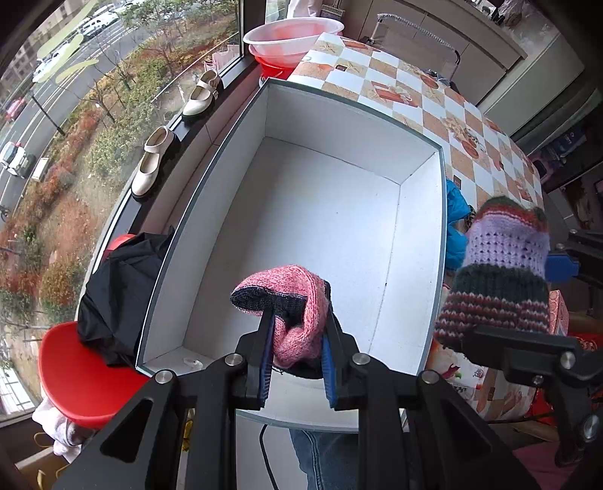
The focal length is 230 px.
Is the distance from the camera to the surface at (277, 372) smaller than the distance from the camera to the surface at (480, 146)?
Yes
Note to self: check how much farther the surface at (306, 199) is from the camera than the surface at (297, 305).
161 mm
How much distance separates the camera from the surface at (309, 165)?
277 mm
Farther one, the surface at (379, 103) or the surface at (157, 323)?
The surface at (379, 103)
